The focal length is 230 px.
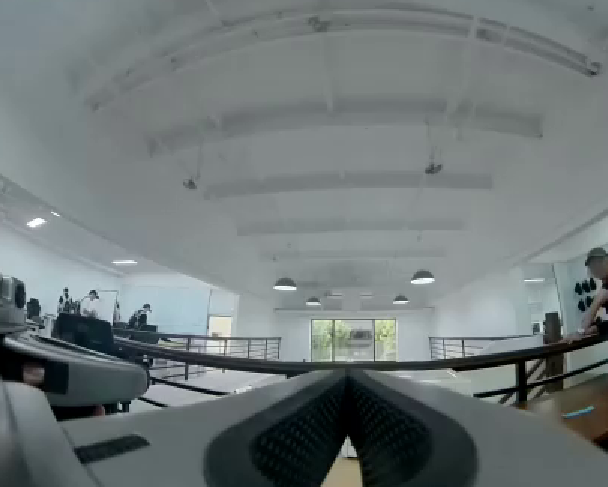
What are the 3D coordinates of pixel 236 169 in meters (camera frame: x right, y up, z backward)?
(-1.096, 1.183, -3.608)

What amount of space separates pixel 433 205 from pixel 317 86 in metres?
3.076

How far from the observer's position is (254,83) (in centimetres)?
223.3

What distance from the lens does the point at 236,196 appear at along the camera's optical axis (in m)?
4.105

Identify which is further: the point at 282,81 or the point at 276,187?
the point at 276,187

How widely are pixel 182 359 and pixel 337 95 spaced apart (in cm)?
280.2

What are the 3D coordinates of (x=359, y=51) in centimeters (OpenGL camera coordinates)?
(43.6, 183.5, -177.9)

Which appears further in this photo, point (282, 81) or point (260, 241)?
point (260, 241)

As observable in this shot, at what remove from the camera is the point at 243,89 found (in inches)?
90.90

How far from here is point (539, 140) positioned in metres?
1.887

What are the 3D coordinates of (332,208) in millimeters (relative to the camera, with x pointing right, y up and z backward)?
(555, 709, -4483)

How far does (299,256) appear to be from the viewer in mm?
6136

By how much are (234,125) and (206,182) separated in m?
1.459

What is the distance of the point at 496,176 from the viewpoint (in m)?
2.901

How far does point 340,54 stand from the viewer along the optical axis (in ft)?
6.051

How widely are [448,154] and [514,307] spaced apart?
9.446 ft

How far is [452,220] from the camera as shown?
4.212 meters

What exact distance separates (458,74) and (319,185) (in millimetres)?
2523

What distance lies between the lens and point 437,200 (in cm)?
378.5

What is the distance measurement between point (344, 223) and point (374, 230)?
0.690 m

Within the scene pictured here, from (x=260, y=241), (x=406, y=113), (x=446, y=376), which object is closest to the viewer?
(x=446, y=376)

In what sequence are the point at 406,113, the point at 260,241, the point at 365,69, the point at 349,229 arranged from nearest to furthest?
the point at 365,69
the point at 406,113
the point at 349,229
the point at 260,241
